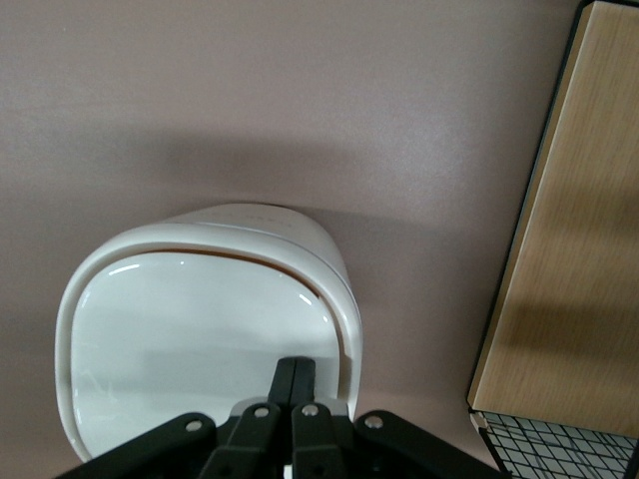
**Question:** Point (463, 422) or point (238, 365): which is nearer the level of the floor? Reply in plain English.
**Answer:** The one that's lower is point (463, 422).

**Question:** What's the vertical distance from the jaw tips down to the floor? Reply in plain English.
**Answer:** To bring its tips level with the floor, the hand must descend 141 mm.

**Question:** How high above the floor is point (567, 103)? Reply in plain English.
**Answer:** Point (567, 103) is 17 mm above the floor.

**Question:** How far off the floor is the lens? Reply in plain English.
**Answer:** The camera is 281 mm above the floor.

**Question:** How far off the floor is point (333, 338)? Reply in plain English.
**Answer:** Point (333, 338) is 139 mm above the floor.

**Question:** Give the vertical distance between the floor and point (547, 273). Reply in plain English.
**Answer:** Measured up from the floor, point (547, 273) is at 17 mm.

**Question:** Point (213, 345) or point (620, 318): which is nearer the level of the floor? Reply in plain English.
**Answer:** Of point (213, 345) and point (620, 318), point (620, 318) is lower.

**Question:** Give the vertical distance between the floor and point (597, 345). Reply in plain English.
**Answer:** Measured up from the floor, point (597, 345) is at 17 mm.

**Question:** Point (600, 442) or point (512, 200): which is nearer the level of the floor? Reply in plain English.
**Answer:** The one that's lower is point (512, 200).

